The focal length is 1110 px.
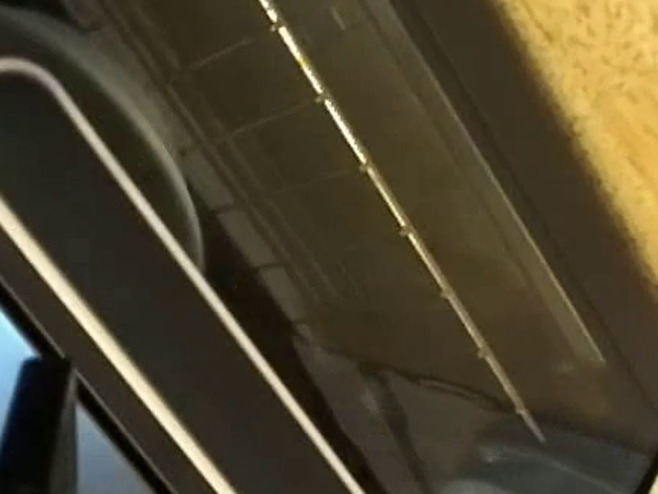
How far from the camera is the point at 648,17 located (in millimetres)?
355

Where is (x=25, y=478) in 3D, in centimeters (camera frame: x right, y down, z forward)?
(-3.4, 2.6, 12.1)

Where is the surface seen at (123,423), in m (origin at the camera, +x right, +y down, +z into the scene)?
(-0.045, 0.038, 0.238)

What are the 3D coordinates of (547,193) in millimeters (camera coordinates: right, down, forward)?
(71, -17, 381)

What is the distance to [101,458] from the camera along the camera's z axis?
0.795 ft

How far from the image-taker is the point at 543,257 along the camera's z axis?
0.37 metres

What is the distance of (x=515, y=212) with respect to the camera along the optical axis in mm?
367

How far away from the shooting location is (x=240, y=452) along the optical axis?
24.9 cm

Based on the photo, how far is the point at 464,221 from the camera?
375 millimetres

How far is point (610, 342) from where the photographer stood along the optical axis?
0.39 m

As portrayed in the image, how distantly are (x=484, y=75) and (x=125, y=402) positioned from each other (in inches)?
7.07

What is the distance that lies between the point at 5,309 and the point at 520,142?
200mm

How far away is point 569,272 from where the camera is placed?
383mm

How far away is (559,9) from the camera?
0.36 metres
